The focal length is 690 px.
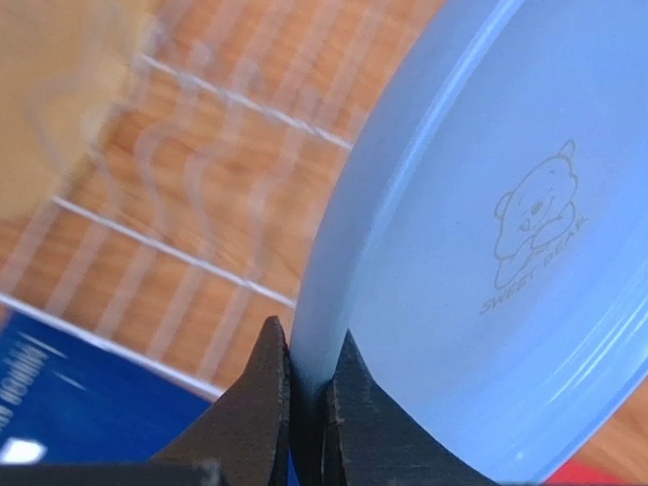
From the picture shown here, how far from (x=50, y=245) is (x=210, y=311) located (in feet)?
0.336

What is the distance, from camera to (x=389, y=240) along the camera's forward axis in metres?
0.137

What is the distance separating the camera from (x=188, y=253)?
41.4cm

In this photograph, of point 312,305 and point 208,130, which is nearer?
point 312,305

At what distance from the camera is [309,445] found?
0.271 ft

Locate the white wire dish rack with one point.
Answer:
(154, 166)

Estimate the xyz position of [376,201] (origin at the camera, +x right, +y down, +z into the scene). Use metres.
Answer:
(0.007, -0.006, 0.098)

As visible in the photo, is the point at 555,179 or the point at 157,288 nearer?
the point at 555,179

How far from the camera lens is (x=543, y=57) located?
0.459 feet

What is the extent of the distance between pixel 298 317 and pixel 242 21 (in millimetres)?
415

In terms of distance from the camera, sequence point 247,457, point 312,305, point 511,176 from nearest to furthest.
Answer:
point 247,457 → point 312,305 → point 511,176

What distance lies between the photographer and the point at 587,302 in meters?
0.213

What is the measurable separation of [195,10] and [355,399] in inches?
17.29

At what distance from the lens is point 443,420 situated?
0.630ft

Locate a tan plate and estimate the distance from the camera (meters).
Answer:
(27,32), 0.320 meters

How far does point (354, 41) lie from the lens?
499 mm

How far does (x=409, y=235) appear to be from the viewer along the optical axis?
141 mm

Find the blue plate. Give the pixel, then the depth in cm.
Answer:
(582, 166), 17.4 cm

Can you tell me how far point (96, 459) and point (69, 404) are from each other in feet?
0.109

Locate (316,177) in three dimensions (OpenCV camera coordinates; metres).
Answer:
(-0.005, -0.043, 0.452)
